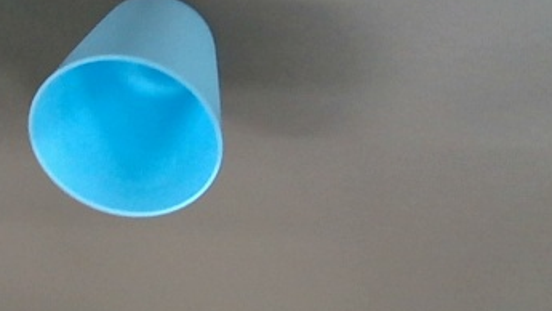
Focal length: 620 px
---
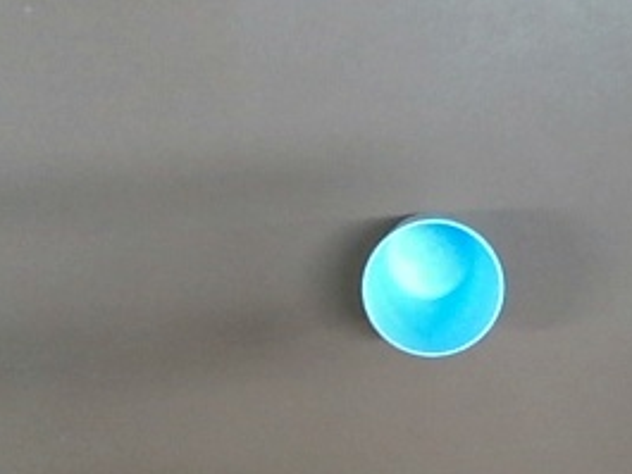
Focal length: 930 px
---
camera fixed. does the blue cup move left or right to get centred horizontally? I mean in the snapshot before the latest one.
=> right
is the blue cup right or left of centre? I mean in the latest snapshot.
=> right
